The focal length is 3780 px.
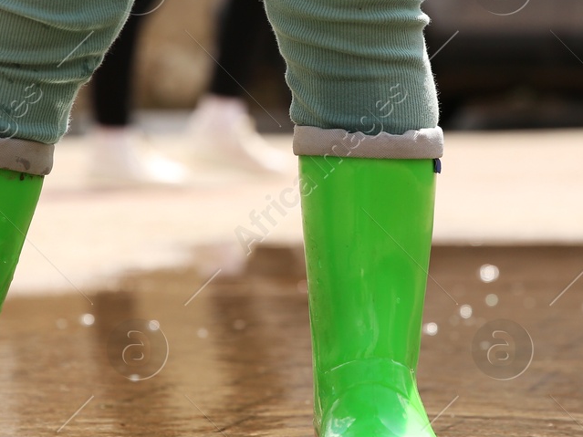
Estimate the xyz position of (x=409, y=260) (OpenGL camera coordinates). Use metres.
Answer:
(0.12, -0.04, -3.96)

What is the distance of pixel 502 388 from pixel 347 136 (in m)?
0.96

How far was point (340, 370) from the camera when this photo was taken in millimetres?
3879

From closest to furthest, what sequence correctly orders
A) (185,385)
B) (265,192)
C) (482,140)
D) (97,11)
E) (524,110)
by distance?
1. (97,11)
2. (185,385)
3. (265,192)
4. (482,140)
5. (524,110)

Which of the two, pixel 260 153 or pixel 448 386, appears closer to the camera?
pixel 448 386

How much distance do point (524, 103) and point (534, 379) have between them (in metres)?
15.9

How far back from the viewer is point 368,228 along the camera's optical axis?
3.96 meters

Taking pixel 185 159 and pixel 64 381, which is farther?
pixel 185 159

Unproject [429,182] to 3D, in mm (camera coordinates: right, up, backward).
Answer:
(147, 39, -4030)

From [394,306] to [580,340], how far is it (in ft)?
6.03

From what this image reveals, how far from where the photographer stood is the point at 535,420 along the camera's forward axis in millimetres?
4404

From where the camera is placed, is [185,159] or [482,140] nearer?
[185,159]

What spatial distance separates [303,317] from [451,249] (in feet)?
7.01

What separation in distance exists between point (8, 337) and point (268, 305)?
2.66 ft

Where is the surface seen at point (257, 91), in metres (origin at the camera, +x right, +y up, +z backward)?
(-0.20, 0.74, -22.17)

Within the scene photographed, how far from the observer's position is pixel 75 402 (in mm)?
4635

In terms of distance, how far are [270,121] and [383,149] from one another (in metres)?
15.8

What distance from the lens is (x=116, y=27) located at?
157 inches

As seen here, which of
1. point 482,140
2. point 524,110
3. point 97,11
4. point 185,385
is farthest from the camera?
point 524,110

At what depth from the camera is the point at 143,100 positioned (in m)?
23.7

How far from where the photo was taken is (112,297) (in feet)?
21.9

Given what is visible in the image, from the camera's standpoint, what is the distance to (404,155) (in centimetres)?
399

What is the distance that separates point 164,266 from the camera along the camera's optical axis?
7543mm
